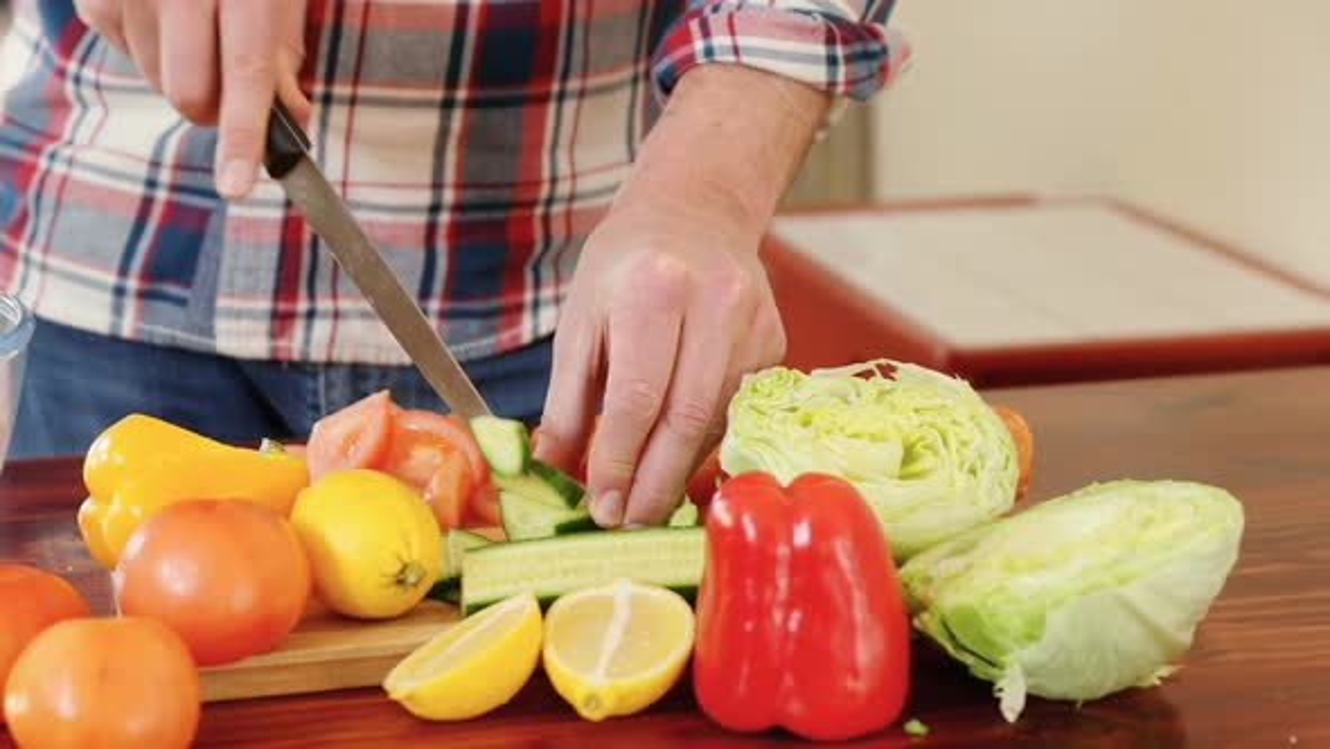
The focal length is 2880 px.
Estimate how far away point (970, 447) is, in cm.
120.8
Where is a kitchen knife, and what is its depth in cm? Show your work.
Position in the image: (364, 262)
Opposite edges: (269, 118), (474, 416)
Span in the image = sqrt((474 - 269)^2 + (416 - 118)^2) = 362 px
True span: about 15.9 cm
Depth = focal length * true span / span in the image = 2880 * 15.9 / 362 = 126.5 cm
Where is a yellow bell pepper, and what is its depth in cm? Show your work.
Position in the image: (172, 477)
Opposite edges: (89, 488), (303, 461)
Span in the image = sqrt((303 - 89)^2 + (488 - 461)^2) = 216 px
True span: about 9.3 cm
Depth = focal length * true span / span in the image = 2880 * 9.3 / 216 = 124.0 cm
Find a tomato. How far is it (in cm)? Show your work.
Position in the image: (217, 576)
Opposite edges: (120, 558), (309, 592)
Span in the image = sqrt((309 - 120)^2 + (592 - 558)^2) = 192 px
True span: about 7.6 cm
Depth = focal length * true span / span in the image = 2880 * 7.6 / 192 = 114.0 cm
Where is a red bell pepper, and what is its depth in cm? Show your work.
Position in the image: (799, 612)
Opposite edges: (769, 474), (821, 738)
Span in the image = sqrt((821 - 769)^2 + (738 - 474)^2) = 269 px
True span: about 10.5 cm
Depth = focal length * true span / span in the image = 2880 * 10.5 / 269 = 112.4 cm
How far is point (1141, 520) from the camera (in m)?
1.151
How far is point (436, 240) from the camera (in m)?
1.565
